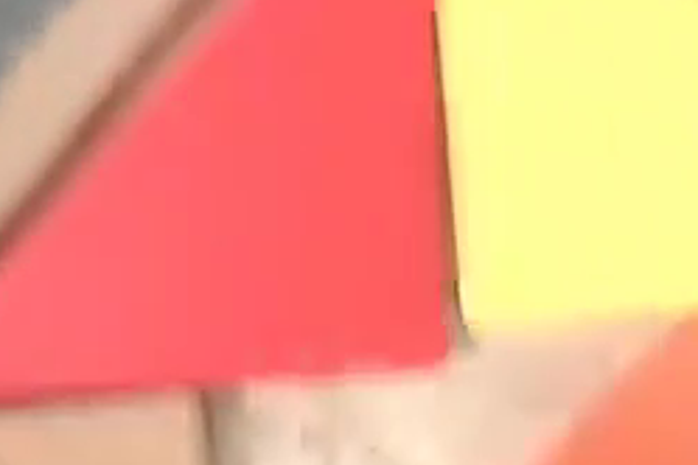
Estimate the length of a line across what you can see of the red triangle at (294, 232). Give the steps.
Physical size ≈ 4.7 cm
Edge pixels: (146, 94), (431, 359)
Size in pixels = sqrt((431 - 146)^2 + (359 - 94)^2) = 389 px
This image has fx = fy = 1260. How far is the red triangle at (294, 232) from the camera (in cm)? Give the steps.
Depth = focal length * physical size / size in pixels = 1260 * 4.7 / 389 = 15.2 cm
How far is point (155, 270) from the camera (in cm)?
15.6
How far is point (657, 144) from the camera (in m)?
0.156
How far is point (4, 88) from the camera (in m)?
0.156
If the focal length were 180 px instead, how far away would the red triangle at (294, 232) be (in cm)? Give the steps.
Depth = focal length * physical size / size in pixels = 180 * 4.7 / 389 = 2.2 cm
